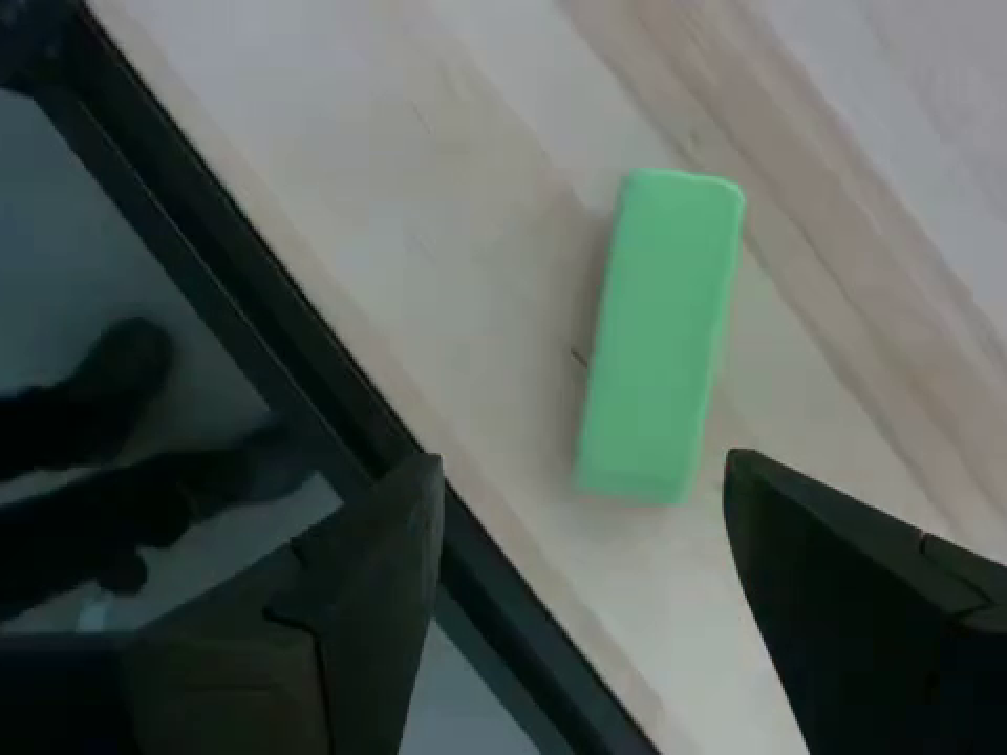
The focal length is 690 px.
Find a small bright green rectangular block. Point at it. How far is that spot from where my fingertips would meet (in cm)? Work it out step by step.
Where the fingertips would meet: pixel (599, 490), depth ~ 10.9 cm
Small bright green rectangular block: pixel (678, 217), depth ~ 11.6 cm
Forward = object depth - fingertip depth = 11.6 - 10.9 = 0.7 cm
Right of the fingertips ~ 1.4 cm
Down from the fingertips ~ -4.5 cm
Straight-line distance = sqrt(forward**2 + right**2 + down**2) = sqrt(0.7**2 + 1.4**2 + (-4.5)**2) = 4.8 cm
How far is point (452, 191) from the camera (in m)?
0.13
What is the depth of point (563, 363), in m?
0.13
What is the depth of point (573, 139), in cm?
12.5
